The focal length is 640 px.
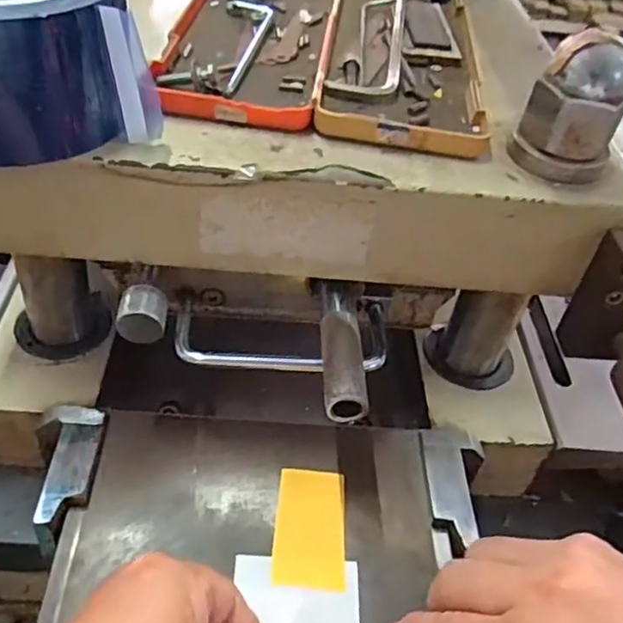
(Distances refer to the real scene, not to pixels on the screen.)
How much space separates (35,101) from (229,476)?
0.214 m

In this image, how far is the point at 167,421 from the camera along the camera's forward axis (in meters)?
0.370

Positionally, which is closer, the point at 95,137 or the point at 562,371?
the point at 95,137

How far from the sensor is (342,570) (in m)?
0.325

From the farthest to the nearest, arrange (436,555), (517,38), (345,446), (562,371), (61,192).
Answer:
(517,38) → (562,371) → (345,446) → (436,555) → (61,192)

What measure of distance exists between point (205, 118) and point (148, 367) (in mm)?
170

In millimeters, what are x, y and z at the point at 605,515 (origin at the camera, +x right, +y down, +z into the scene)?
(200, 139, 449)

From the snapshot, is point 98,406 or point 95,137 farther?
point 98,406

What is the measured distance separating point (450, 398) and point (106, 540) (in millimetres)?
220

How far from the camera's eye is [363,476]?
36.3 centimetres

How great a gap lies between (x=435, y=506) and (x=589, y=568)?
4.13 inches

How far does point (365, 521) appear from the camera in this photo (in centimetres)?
34.4

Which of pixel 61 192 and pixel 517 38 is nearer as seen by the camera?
pixel 61 192

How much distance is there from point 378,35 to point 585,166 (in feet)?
0.541

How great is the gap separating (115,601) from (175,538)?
0.093 meters

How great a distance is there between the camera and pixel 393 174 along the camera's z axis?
0.302 m

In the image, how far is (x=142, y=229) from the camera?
0.313 meters

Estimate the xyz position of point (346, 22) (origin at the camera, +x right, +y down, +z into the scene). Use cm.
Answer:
(2.3, -18.7, 41.3)

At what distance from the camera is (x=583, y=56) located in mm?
293

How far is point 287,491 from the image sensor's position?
0.353 meters

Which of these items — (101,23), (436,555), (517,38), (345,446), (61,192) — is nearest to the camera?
(101,23)

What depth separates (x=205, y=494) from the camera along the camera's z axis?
343 mm

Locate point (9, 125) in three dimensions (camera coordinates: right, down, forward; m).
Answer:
(-0.138, -0.085, 0.286)
